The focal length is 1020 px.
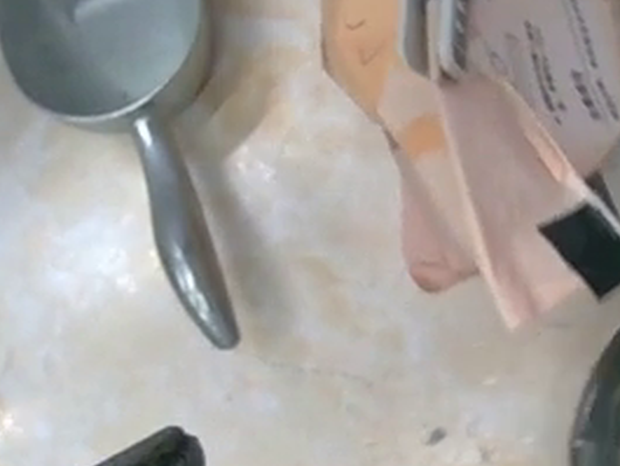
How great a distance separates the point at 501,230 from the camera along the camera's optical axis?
257 mm

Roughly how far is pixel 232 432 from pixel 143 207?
99 mm

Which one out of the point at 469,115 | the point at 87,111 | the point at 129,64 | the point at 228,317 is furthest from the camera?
the point at 129,64

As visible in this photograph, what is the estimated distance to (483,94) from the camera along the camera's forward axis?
10.53 inches

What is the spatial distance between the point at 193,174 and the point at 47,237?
2.59 inches

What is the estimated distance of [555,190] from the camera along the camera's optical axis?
25.8 cm

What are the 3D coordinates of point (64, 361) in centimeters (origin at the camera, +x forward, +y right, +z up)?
(43.4, -9.6, -5.3)

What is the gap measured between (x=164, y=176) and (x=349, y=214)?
0.071 m

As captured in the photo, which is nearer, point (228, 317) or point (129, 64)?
point (228, 317)

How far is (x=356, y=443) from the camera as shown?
39.4 centimetres

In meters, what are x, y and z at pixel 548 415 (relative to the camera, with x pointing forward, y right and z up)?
(0.375, 0.091, -0.070)

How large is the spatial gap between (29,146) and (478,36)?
240 millimetres

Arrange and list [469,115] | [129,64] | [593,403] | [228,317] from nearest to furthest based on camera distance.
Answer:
[469,115], [593,403], [228,317], [129,64]

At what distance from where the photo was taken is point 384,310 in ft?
1.313

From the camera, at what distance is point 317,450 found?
398 mm

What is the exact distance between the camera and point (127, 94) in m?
0.437

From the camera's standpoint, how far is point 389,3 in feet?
1.050

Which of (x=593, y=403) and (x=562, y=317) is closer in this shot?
(x=593, y=403)

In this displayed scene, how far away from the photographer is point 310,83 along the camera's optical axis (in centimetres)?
42.5

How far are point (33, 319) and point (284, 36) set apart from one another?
0.505ft

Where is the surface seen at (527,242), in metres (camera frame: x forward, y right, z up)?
(0.256, 0.056, -0.002)

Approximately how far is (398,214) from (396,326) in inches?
1.76
